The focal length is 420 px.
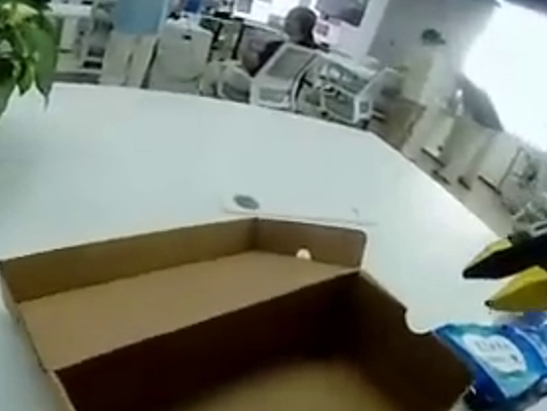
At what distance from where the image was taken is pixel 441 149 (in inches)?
164.09

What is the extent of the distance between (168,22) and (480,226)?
2.50 metres

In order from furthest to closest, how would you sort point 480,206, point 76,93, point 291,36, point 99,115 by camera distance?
point 480,206 > point 291,36 > point 76,93 > point 99,115

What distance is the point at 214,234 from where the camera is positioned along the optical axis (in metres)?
0.45

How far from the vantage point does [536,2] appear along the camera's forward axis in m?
3.81

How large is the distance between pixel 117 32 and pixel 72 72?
0.68m

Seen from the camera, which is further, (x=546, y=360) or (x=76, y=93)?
(x=76, y=93)

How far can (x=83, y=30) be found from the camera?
2606 millimetres

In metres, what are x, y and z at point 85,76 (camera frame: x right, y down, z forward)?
(-1.335, -0.989, 2.719)

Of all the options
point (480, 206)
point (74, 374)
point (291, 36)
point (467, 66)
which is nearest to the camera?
point (74, 374)

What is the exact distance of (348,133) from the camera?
49.51 inches

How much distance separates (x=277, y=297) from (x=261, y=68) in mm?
2405

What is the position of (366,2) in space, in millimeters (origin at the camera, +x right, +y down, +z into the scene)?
(827, -1840, 3362)

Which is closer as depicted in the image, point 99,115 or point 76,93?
point 99,115

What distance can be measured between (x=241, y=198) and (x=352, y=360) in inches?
12.84

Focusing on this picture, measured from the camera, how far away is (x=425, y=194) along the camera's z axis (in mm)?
988

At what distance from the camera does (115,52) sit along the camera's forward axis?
246.9cm

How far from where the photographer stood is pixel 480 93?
161.30 inches

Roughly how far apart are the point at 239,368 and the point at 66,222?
0.28m

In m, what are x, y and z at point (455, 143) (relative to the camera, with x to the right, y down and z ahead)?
(1.891, -0.704, 4.051)

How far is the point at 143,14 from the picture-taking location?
2346 mm

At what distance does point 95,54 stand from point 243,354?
2.85 m

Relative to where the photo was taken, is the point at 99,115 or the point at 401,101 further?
the point at 401,101
